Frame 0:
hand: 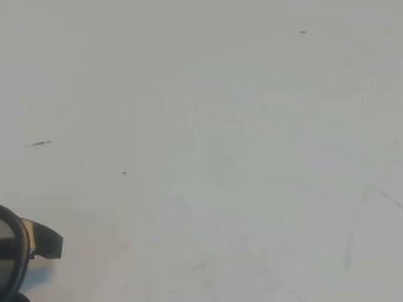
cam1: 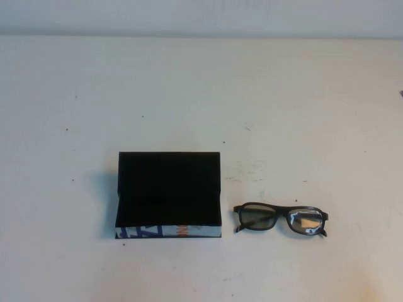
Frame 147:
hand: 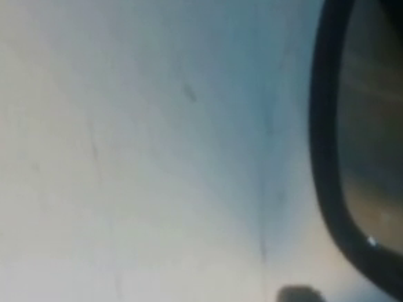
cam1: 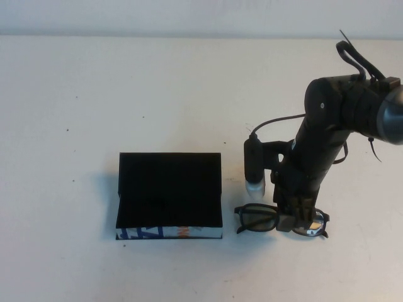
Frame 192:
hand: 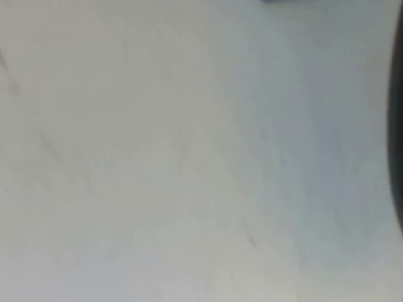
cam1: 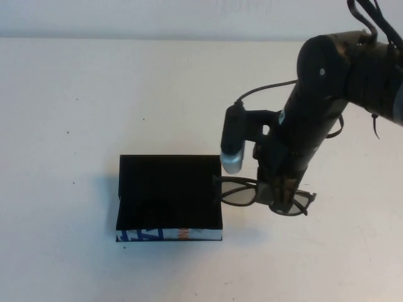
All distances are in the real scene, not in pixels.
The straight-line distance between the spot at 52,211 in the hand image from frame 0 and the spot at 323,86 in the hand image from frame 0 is 0.147m.
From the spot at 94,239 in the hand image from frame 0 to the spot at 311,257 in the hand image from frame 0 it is 0.089m.
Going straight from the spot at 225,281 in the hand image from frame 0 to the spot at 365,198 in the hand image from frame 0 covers 0.074m.
